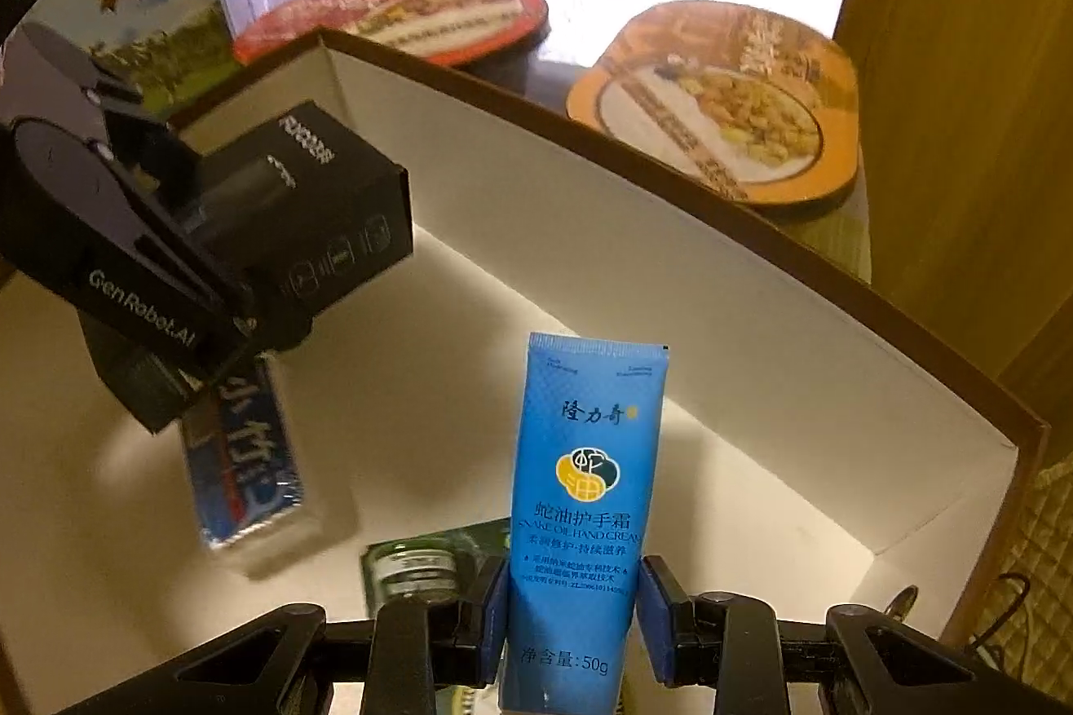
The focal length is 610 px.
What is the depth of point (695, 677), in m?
0.10
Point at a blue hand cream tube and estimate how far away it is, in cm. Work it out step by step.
Location: (590, 414)
Edges: (511, 532), (641, 547)
Size in pixels = √((641 − 511)² + (547 − 532)²) = 131 px
Physical size ≈ 3.1 cm
Depth = focal length × physical size / size in pixels = 610 × 3.1 / 131 = 14.4 cm
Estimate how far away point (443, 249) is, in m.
0.31
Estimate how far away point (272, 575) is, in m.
0.23
